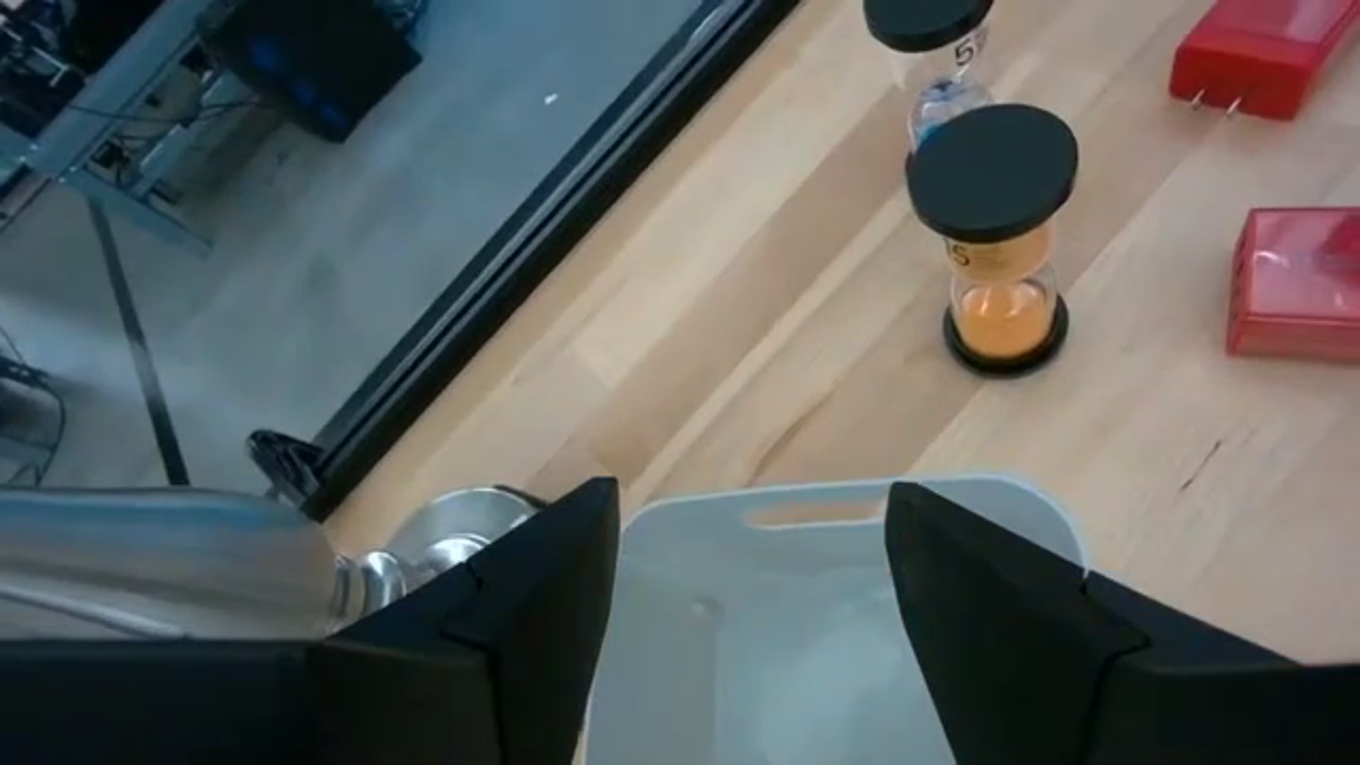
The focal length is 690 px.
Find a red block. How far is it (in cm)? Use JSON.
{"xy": [1297, 264], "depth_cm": 22.0}
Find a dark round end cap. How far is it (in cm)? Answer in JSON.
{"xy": [989, 368], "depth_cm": 27.3}
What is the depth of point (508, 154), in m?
1.986
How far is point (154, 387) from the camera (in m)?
2.335
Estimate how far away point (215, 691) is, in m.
0.036
